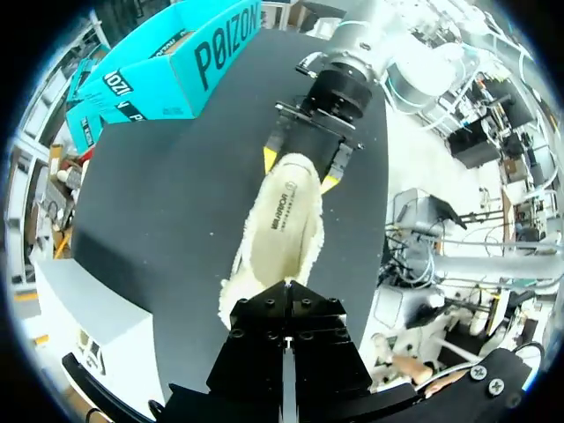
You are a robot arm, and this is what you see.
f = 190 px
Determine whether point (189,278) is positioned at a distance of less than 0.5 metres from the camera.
yes
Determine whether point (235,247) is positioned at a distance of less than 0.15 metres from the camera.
no
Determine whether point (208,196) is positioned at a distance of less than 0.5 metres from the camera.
yes
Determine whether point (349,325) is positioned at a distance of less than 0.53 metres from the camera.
yes
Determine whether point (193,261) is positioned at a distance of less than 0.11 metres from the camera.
no
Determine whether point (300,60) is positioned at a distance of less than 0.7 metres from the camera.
yes
